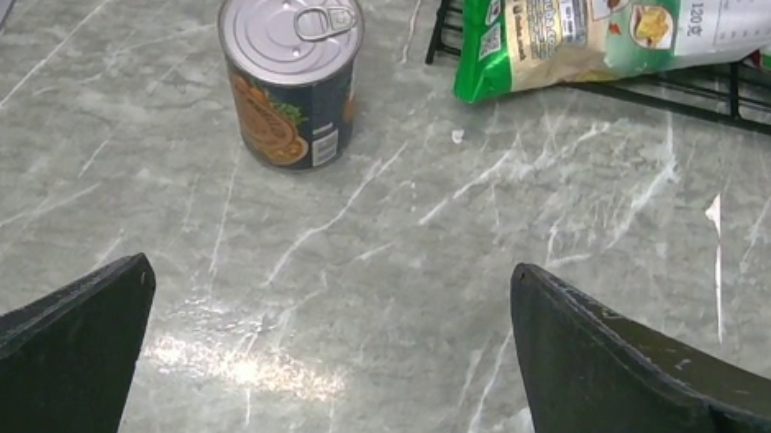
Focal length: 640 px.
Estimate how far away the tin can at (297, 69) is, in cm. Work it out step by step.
Actual span: about 6.3 cm
Opposite edges: (228, 69), (353, 69)
Span in the image = 353 - 228 = 125 px
Distance = focal length * actual span / span in the image = 640 * 6.3 / 125 = 32.3 cm
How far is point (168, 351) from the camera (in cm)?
36.8
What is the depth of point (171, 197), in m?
0.40
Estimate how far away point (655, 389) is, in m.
0.08
